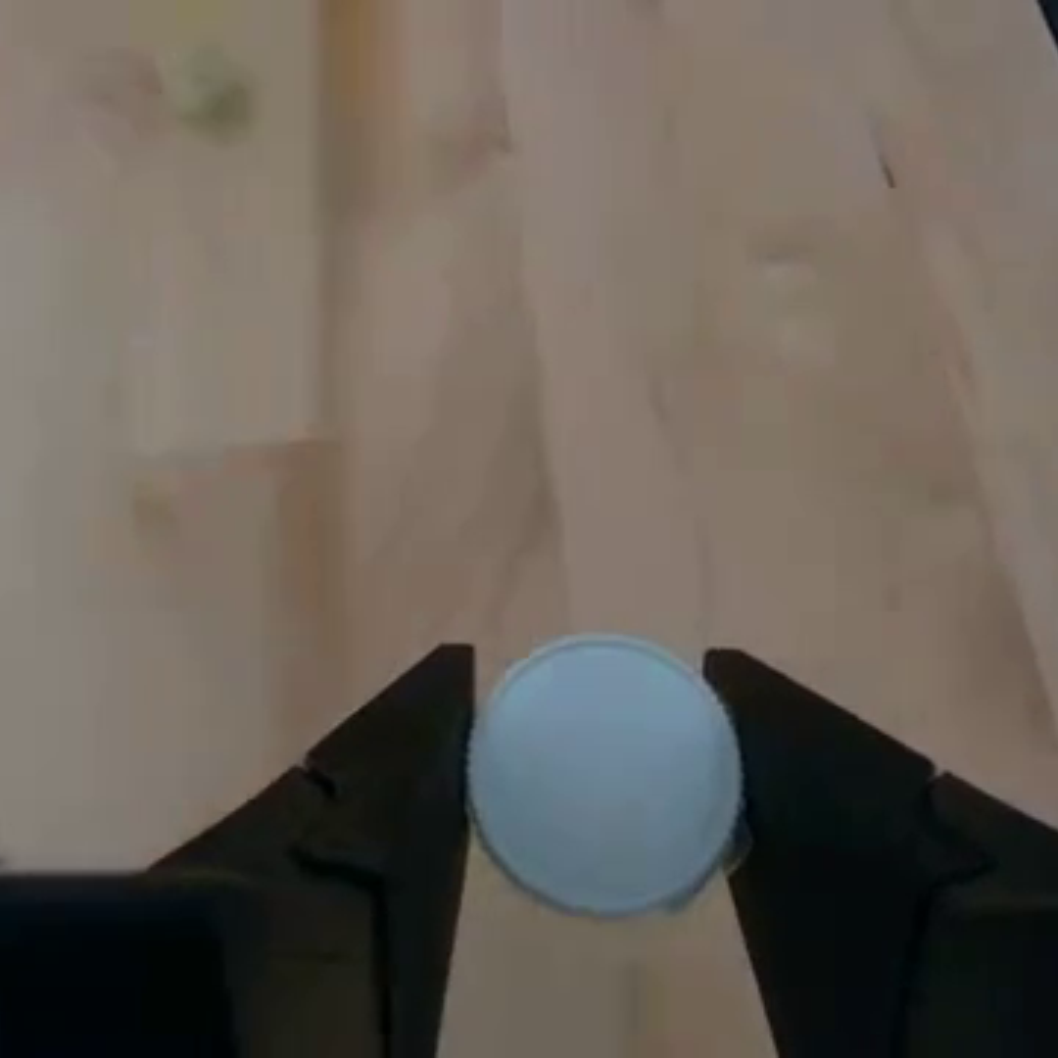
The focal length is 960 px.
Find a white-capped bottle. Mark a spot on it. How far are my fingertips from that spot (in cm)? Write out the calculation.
Where the fingertips would meet: pixel (600, 708), depth: about 11.0 cm
White-capped bottle: pixel (603, 777), depth: about 9.0 cm
Ahead = object depth - fingertip depth = 9.0 - 11.0 = -2.0 cm
Right of the fingertips: about -0.1 cm
Down from the fingertips: about 0.3 cm
Distance = sqrt(ahead^2 + right^2 + down^2) = sqrt((-2.0)^2 + (-0.1)^2 + 0.3^2) = 2.0 cm
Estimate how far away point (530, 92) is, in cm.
24.6
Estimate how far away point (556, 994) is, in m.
0.17
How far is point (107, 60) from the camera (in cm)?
25.0
